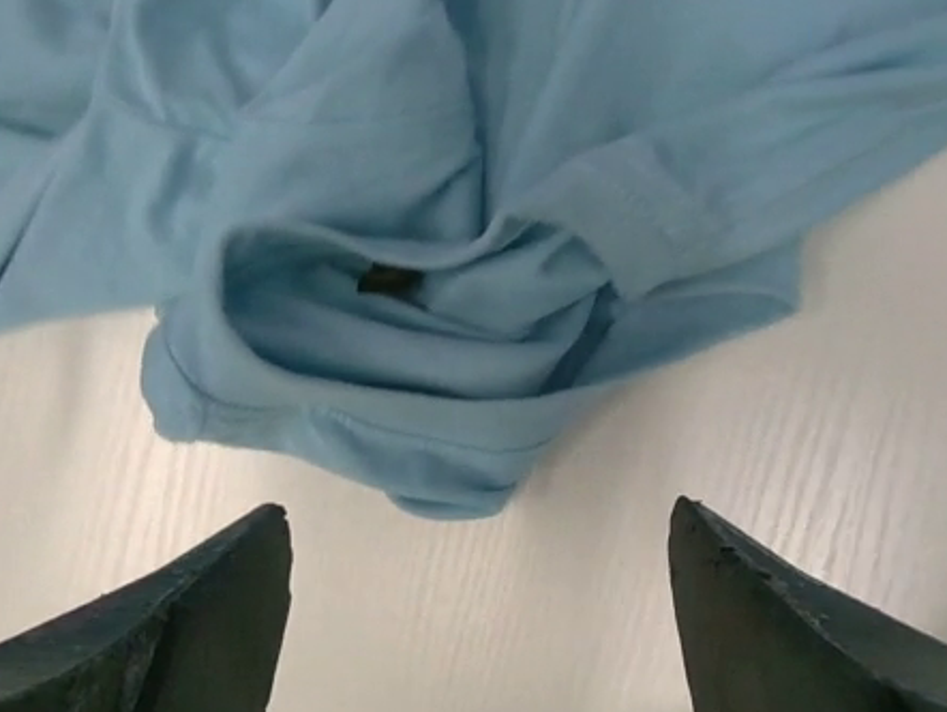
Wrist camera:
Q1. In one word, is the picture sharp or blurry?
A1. Blurry

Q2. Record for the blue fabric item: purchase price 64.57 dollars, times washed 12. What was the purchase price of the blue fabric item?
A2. 64.57 dollars

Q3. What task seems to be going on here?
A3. The gripper seems to be about to handle or fold a crumpled garment.

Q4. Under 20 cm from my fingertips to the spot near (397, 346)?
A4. Yes.

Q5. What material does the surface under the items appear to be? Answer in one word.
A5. Wood

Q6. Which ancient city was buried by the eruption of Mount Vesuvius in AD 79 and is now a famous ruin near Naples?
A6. Pompeii

